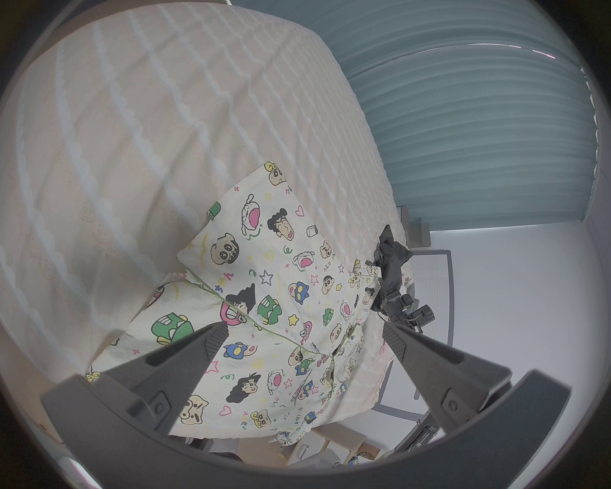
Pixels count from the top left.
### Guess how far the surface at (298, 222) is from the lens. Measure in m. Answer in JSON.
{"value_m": 0.312}

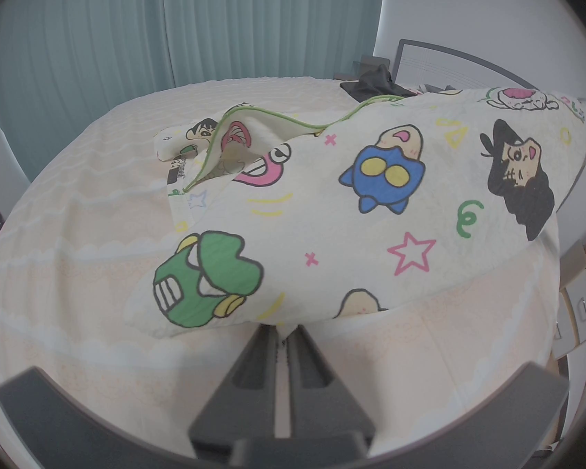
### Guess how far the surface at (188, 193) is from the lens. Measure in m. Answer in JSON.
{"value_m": 0.139}

